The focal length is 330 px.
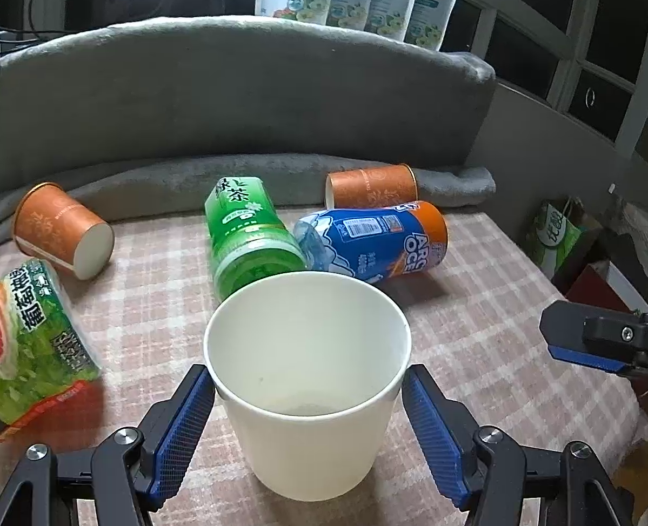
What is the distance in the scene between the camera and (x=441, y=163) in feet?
1.474

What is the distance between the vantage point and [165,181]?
0.293 metres

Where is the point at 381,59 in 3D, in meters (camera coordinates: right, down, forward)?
(0.066, -0.227, 0.318)

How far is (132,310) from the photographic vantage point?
0.218 metres

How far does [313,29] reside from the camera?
28.0 cm

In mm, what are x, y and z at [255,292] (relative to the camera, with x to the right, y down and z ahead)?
(-28, 12, 136)

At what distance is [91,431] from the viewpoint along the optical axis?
0.143 m

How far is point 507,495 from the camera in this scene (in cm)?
4.9

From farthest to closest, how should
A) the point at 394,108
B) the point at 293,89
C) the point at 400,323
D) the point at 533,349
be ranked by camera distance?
the point at 394,108
the point at 293,89
the point at 533,349
the point at 400,323

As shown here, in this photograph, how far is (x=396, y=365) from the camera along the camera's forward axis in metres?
0.123

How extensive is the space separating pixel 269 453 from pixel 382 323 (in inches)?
2.63

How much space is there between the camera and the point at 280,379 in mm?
152

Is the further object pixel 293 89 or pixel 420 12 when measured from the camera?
pixel 420 12

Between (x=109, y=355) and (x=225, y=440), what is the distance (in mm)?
101

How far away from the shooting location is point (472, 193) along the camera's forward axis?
0.410 meters

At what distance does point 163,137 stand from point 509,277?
1.322 ft

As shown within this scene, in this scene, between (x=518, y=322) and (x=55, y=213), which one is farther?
(x=518, y=322)

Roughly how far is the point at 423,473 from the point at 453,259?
0.231 m

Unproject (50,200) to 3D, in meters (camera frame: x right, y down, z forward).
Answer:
(-0.224, -0.056, 0.203)

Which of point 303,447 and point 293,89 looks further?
point 293,89

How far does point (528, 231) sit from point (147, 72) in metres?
0.749

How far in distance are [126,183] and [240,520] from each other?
0.297 metres

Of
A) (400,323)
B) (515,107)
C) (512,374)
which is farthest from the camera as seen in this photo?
(515,107)
